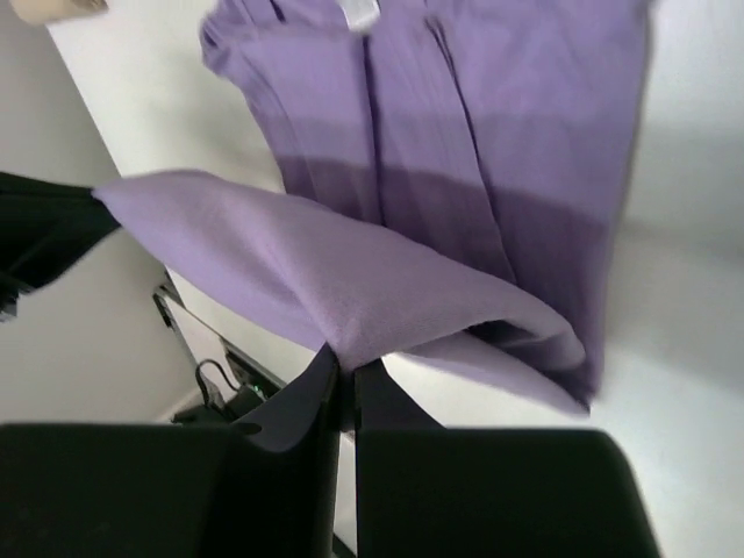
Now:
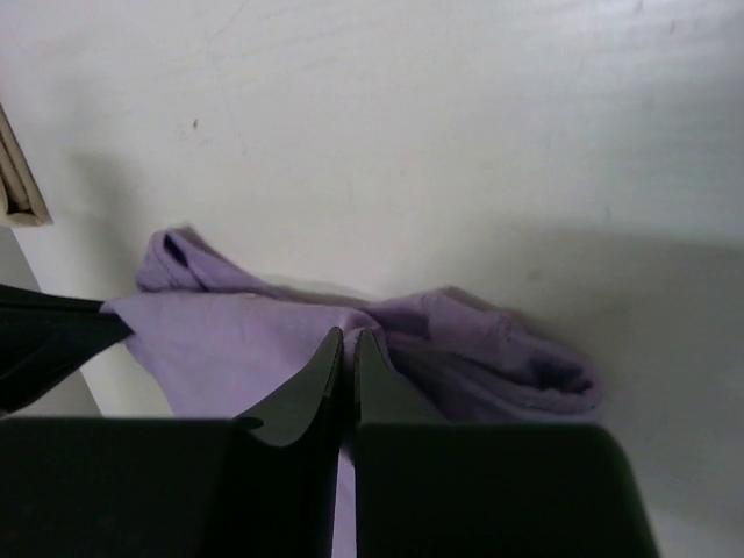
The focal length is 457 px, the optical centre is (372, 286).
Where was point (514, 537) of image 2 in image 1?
on the gripper
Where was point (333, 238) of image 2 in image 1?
out of view
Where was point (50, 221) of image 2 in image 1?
[105, 7]
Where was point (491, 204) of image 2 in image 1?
out of view
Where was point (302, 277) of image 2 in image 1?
out of view
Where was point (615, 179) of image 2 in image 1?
out of view
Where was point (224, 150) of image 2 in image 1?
out of view
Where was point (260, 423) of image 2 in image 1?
on the gripper
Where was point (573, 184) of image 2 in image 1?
out of view
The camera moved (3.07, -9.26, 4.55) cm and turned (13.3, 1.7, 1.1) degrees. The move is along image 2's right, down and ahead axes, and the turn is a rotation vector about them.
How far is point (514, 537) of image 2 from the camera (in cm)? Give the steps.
In image 1: it moves with the camera, so can't triangulate
Depth ~ 2.9 cm
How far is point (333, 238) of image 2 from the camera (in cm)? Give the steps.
In image 1: out of view, so can't triangulate
Depth ~ 16.1 cm
